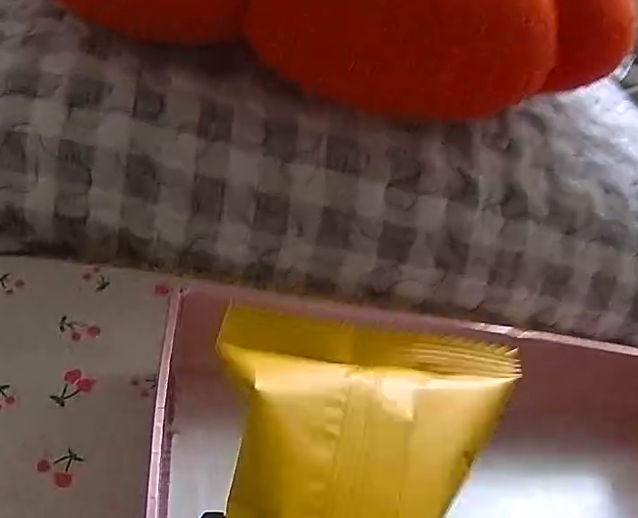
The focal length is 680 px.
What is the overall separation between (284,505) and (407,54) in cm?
21.5

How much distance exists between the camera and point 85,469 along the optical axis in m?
0.22

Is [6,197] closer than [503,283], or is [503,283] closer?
[6,197]

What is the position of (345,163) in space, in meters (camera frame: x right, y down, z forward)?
(0.013, -0.046, 0.321)

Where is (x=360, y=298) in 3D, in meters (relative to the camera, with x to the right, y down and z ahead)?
(0.020, 0.020, 0.336)

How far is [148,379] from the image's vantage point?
0.857 feet

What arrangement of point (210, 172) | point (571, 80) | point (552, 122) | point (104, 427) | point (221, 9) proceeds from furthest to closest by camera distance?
point (552, 122) → point (571, 80) → point (210, 172) → point (221, 9) → point (104, 427)

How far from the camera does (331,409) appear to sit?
0.393 feet

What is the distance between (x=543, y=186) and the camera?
13.78 inches

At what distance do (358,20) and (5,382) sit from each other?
202 millimetres

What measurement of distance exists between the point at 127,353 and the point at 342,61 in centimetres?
15.2

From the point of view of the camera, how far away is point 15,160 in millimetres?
276

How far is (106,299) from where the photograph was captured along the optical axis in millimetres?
285

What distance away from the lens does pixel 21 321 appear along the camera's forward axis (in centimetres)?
26.5

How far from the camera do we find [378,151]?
1.071 ft

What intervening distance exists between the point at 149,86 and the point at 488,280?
193mm

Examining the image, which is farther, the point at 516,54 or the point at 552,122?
the point at 552,122

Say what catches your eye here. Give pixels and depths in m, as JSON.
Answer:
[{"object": "yellow snack packet", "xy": [353, 443], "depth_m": 0.117}, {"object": "shallow pink box", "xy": [164, 443], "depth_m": 0.201}, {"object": "grey checked cushion", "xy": [234, 180], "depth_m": 0.308}]
